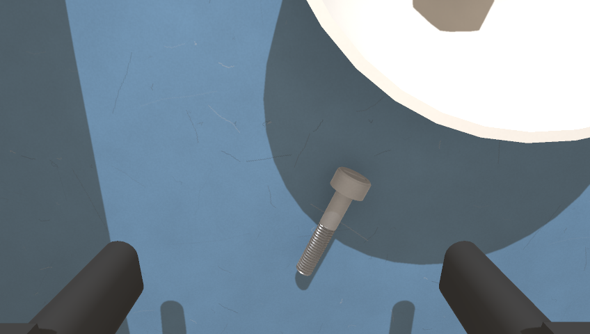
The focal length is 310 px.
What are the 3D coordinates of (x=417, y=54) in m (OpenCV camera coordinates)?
(0.040, -0.037, 0.099)

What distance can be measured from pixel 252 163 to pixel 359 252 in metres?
0.066

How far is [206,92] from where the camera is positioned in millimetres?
122

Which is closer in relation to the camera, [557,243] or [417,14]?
[417,14]

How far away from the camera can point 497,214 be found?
140mm

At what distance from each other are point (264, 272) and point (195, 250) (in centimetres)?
3.5

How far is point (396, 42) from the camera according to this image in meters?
0.098

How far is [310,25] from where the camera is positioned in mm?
114

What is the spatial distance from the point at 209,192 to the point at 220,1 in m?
0.076

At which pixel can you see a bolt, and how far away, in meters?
(343,196), 0.124 meters

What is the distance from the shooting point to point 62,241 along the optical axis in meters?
0.142

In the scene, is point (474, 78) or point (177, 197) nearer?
point (474, 78)

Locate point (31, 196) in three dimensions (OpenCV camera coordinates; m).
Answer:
(-0.116, 0.013, 0.135)

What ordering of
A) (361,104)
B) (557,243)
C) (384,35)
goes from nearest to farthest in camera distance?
1. (384,35)
2. (361,104)
3. (557,243)

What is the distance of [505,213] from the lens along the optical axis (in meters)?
0.140

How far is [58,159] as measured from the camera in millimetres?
130

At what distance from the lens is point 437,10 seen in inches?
4.28

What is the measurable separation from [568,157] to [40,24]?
21.9 cm
